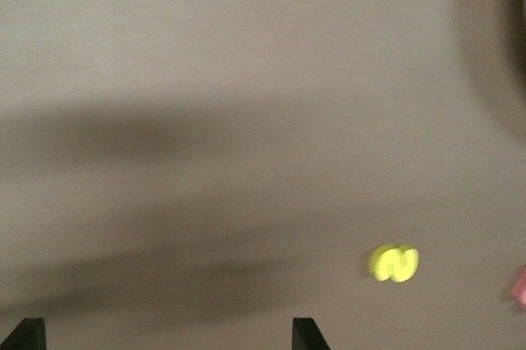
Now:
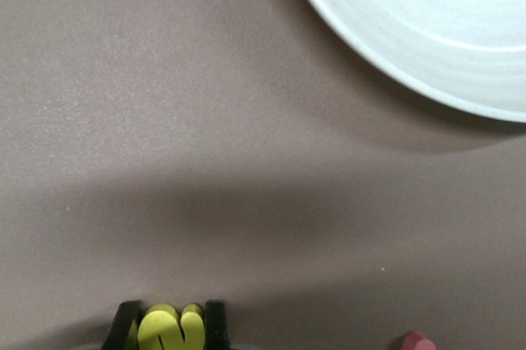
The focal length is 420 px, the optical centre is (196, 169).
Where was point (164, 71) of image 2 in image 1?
[427, 93]
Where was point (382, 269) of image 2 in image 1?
[522, 225]
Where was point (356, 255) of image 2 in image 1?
[510, 216]
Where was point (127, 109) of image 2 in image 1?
[402, 117]
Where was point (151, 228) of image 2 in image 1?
[402, 196]
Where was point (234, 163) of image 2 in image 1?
[456, 156]
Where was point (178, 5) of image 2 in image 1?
[444, 48]
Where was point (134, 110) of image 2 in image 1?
[405, 118]
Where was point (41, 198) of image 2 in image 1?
[340, 173]
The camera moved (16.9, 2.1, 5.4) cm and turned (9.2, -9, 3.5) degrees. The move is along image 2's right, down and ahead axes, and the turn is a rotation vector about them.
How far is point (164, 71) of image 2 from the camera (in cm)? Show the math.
Match in image 1: (427, 93)
Lens distortion: small
Corrected for the turn = (427, 93) rotated by (-9.2, 9, -3.5) degrees = (512, 140)
Disparity in x = 512 − 164 = 348 px
Pixels from centre = 512 − 196 = 316 px
Depth = (focal length × move right − pixels from centre × move ahead) / disparity = (420 × 16.9 − 316 × 5.4) / 348 = (7098 − 1706.4) / 348 = 5391.6 / 348 = 15.5 cm
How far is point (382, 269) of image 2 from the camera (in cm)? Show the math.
Match in image 1: (522, 225)
Lens distortion: small
Corrected for the turn = (522, 225) rotated by (-9.2, 9, -3.5) degrees = (664, 284)
Disparity in x = 664 − 382 = 282 px
Pixels from centre = 664 − 196 = 468 px
Depth = (focal length × move right − pixels from centre × move ahead) / disparity = (420 × 16.9 − 468 × 5.4) / 282 = (7098 − 2527.2) / 282 = 4570.8 / 282 = 16.2 cm
